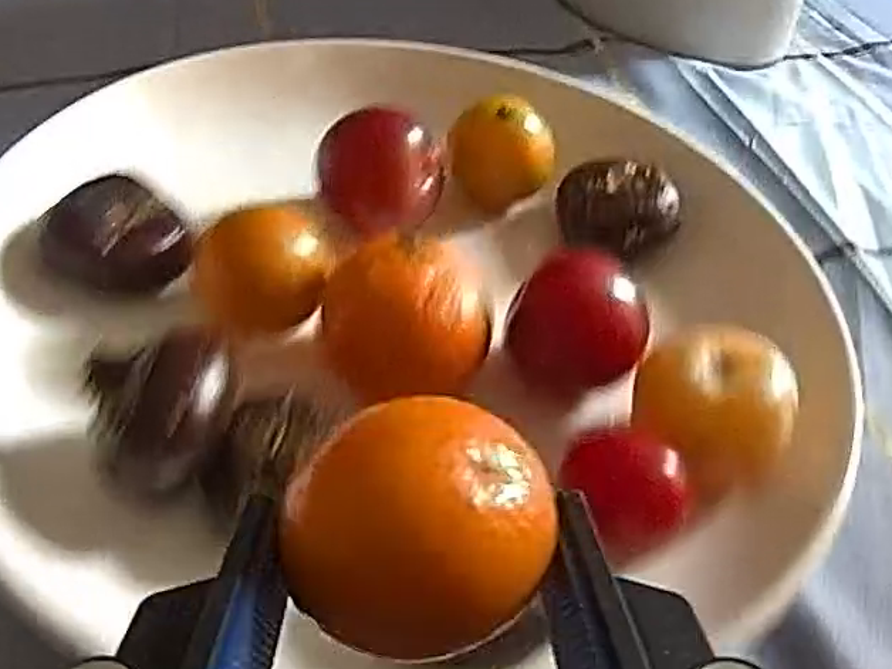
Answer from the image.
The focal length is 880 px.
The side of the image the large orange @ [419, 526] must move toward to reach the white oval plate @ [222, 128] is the left.
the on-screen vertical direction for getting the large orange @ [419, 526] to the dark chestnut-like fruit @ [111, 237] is up
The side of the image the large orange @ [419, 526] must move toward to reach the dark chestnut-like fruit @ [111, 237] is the left.
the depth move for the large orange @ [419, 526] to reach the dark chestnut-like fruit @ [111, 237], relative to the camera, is farther
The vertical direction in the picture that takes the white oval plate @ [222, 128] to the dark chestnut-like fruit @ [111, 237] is down.
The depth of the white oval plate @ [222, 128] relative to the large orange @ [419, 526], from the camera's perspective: farther.
